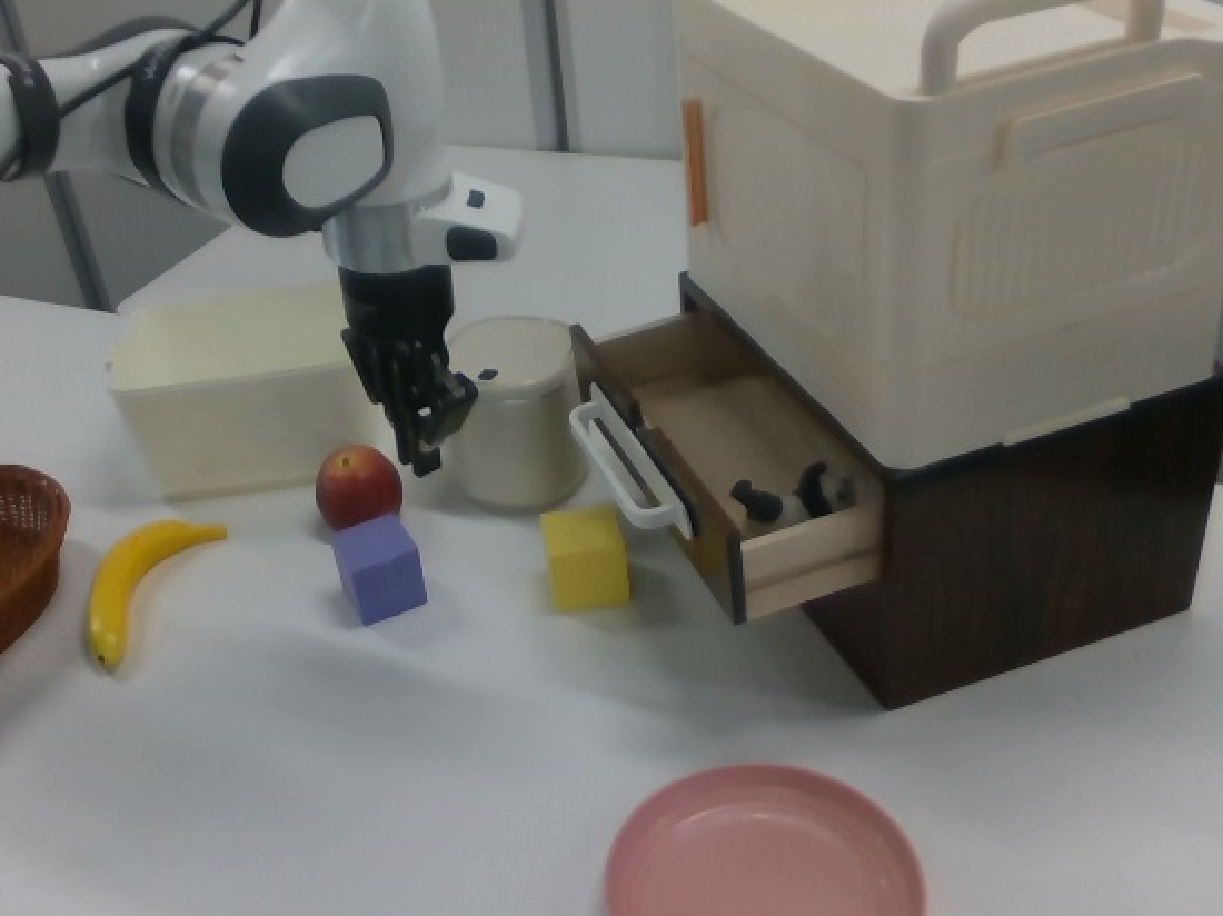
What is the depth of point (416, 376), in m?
0.91
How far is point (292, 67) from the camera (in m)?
0.73
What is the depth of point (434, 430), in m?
0.92
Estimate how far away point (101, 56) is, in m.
0.77
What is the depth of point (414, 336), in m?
0.88
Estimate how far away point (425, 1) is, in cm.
77.5
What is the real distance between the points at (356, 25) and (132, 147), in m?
0.15
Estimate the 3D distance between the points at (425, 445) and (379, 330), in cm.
10.8
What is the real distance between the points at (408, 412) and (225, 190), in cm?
24.4
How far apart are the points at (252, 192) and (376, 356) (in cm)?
21.5
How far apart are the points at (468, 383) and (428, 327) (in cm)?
4.6
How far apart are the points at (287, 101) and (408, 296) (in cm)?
17.5
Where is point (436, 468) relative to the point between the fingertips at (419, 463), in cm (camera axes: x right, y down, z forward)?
1.4, 0.3, -1.7
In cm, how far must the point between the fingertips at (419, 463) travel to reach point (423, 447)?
3.5
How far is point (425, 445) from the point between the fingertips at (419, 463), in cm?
3.9
